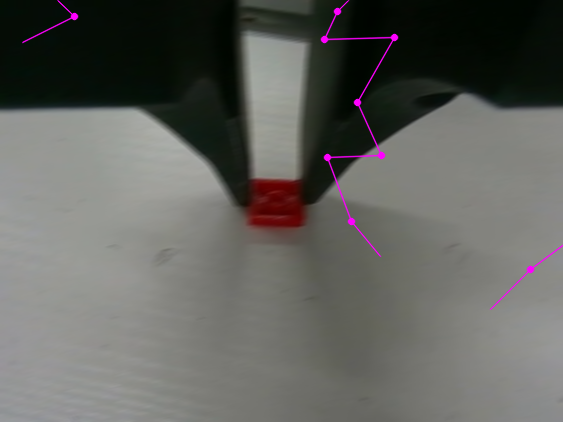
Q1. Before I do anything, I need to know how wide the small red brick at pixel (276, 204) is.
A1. 1.6 cm.

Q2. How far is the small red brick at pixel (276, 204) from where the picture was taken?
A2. 14.4 cm.

